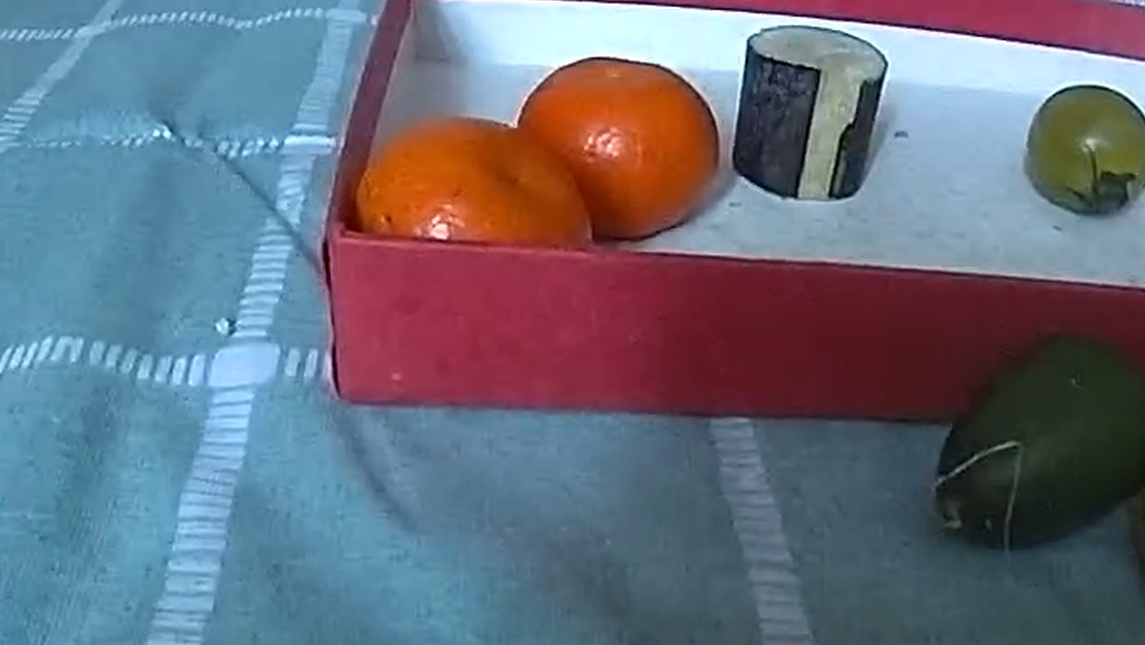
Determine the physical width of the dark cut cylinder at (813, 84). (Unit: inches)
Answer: about 1.3in
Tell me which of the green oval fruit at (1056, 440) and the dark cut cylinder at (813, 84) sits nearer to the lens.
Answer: the green oval fruit
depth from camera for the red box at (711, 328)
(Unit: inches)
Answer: about 8.3in
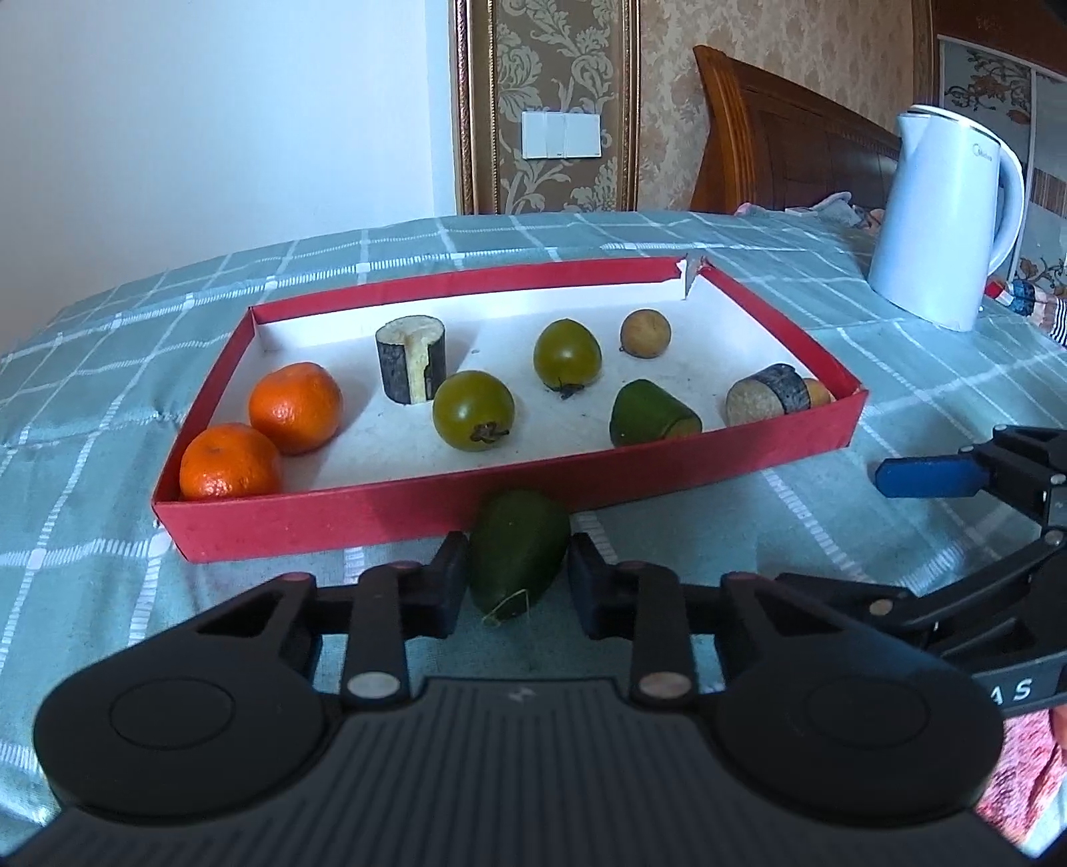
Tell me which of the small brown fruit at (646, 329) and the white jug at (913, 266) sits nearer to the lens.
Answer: the small brown fruit
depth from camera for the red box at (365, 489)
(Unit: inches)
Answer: about 6.0in
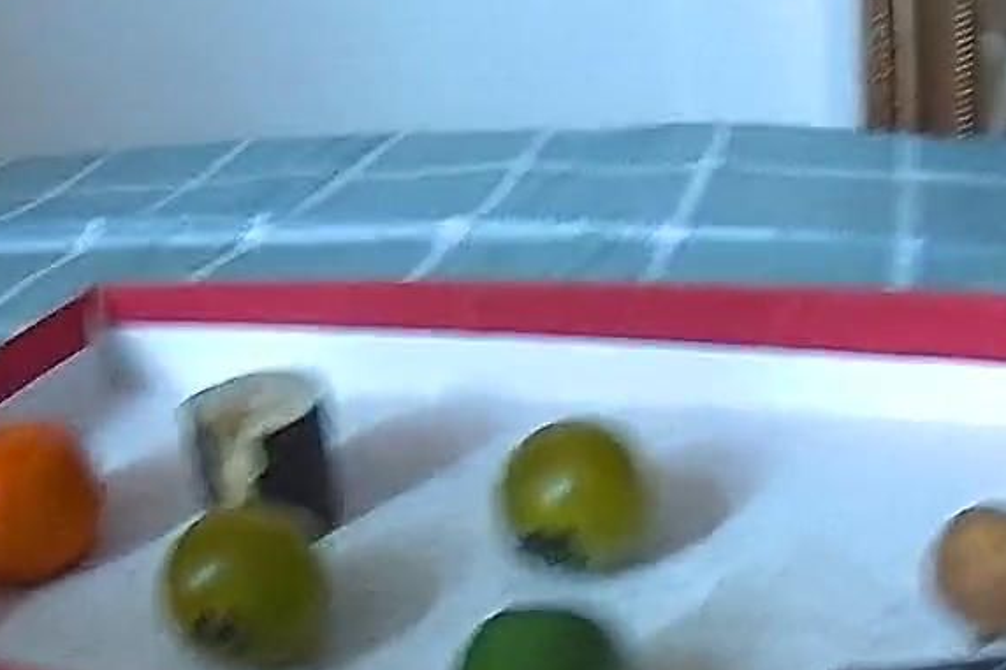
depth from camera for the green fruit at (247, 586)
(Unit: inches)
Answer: about 9.9in
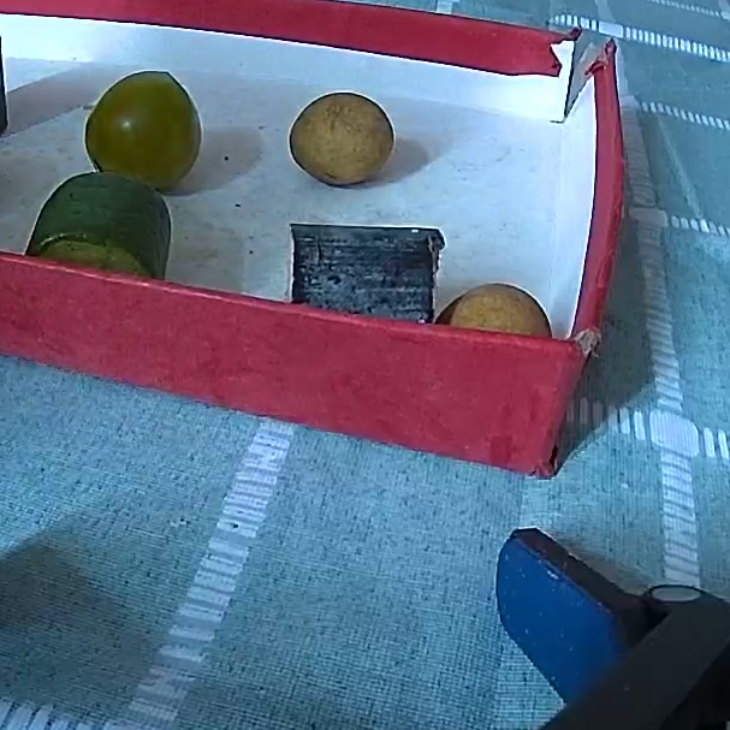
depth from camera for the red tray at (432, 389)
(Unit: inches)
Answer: about 6.7in
